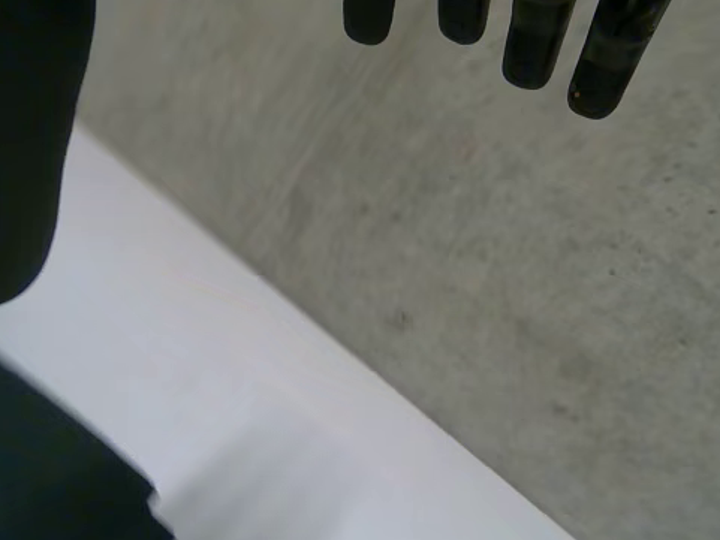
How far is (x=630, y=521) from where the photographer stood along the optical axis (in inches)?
25.95

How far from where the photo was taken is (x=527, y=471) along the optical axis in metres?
0.686

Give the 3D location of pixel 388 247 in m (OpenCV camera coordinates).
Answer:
(0.033, -0.027, 0.696)

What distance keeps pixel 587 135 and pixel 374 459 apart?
39.4 centimetres

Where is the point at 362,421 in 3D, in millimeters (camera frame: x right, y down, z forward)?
(3, 157, 622)

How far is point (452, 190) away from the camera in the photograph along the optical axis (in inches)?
26.06

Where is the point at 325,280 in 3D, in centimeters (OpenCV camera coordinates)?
(-4.3, 1.2, 72.9)

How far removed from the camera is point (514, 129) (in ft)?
2.066

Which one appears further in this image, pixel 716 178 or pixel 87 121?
pixel 87 121

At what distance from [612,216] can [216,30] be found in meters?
0.517

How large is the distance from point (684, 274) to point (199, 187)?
0.574 m

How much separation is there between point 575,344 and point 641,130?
0.233 metres

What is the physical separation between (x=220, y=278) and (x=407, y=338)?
9.09 inches

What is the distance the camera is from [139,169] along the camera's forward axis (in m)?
0.790

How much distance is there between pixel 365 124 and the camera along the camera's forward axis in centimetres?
68.1

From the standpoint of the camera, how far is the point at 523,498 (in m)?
0.684

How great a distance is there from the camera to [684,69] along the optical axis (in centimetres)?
57.0

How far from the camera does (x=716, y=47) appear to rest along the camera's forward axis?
55.9 centimetres

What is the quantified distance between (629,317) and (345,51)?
43.0cm
